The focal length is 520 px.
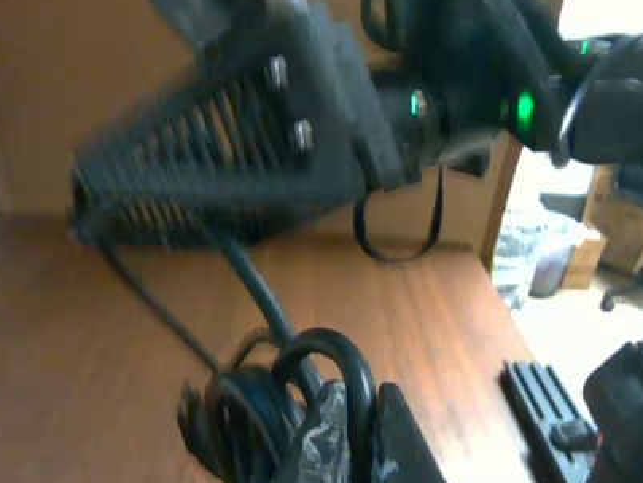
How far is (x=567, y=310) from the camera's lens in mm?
2292

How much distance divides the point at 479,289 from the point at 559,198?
2.000m

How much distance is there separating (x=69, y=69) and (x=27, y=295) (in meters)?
0.347

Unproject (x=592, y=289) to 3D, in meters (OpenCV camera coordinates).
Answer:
(1.363, 0.241, 2.474)

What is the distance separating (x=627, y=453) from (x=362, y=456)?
0.371m

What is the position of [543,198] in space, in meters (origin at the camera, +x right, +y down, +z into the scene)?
(1.124, -0.217, 2.512)

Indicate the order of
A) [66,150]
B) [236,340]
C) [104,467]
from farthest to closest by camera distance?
[66,150] > [236,340] > [104,467]

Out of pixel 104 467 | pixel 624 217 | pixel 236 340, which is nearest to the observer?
pixel 104 467

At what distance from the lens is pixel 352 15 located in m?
0.751

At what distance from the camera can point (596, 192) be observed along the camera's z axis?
244.3 centimetres

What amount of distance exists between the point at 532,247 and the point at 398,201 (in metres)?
1.491

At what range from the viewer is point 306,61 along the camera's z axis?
0.165 m

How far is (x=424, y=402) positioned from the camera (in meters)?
0.555

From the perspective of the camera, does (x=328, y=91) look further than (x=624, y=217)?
No

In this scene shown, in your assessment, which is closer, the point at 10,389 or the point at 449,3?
the point at 449,3

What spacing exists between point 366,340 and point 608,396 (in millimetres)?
319

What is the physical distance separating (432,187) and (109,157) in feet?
2.523

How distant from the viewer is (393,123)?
8.70 inches

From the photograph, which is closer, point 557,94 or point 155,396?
point 557,94

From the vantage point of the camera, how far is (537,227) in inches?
84.16

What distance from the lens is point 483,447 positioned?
1.650ft

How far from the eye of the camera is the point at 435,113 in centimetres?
23.4

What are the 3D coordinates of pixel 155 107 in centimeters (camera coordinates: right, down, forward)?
(-5.0, -4.0, 16.0)
